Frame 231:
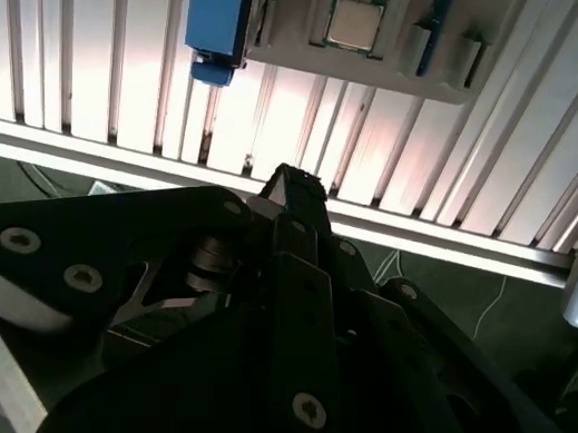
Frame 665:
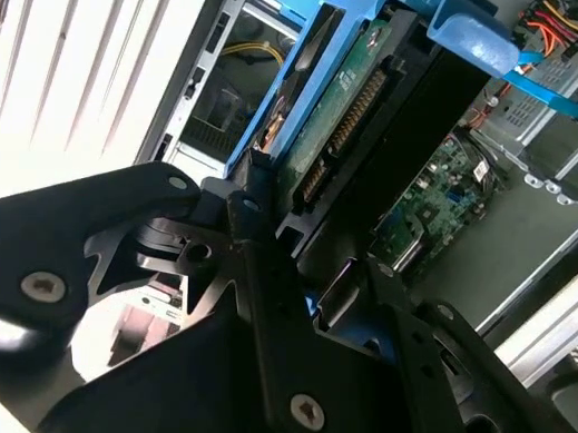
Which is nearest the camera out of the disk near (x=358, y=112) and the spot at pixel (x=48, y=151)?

The disk near (x=358, y=112).

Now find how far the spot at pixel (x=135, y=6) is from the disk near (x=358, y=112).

Approx. 39.7 centimetres.

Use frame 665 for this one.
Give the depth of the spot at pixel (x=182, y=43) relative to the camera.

Approx. 29.1 centimetres.

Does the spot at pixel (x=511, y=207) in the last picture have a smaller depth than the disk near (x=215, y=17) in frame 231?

No.

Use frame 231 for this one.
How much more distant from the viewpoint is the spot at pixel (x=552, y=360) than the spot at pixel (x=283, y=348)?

Approx. 163.6 centimetres.

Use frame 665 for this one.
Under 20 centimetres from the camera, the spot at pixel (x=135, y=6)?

No.

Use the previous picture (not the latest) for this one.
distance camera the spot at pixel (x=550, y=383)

Approx. 177.3 centimetres.

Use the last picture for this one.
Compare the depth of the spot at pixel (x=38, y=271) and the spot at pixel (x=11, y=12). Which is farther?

The spot at pixel (x=11, y=12).

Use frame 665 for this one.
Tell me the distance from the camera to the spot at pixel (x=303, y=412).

Approx. 6.5 centimetres.

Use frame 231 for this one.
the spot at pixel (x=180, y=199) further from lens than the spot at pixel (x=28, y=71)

No.

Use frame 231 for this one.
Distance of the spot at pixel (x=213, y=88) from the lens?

Approx. 35.9 centimetres.

